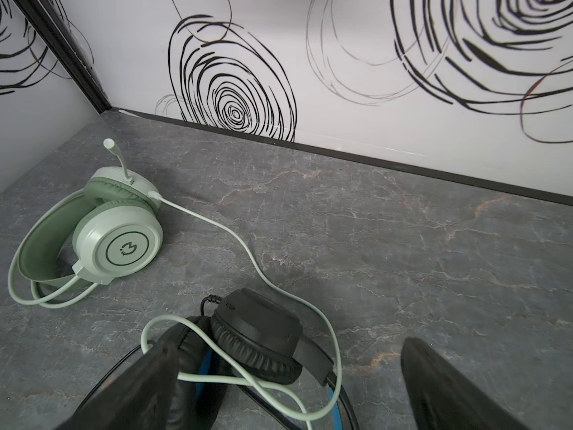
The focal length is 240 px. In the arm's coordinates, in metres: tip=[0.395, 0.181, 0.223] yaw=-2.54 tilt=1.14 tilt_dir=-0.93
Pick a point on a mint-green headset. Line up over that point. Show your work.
Mint-green headset: at (108, 212)
Where the gripper would land: (303, 392)
Offset right in the image ≈ -0.239 m
Offset up in the image ≈ 0.175 m
Image right, in the arm's axes = (cos(yaw), sin(yaw)) = (cos(-2.54), sin(-2.54)) = (-0.824, -0.566)
Image up, in the arm's axes = (-sin(yaw), cos(yaw)) = (0.566, -0.824)
Move = offset right · image right + offset up · image up = -0.239 · (-0.824, -0.566) + 0.175 · (0.566, -0.824) = (0.296, -0.009) m
Target = tip + move = (0.395, 0.181) + (0.296, -0.009) = (0.691, 0.172) m
Distance to move = √(0.296² + (-0.009)²) = 0.296 m
Lined up before the move (within 0.02 m)? 0.296 ≥ 0.02, so no
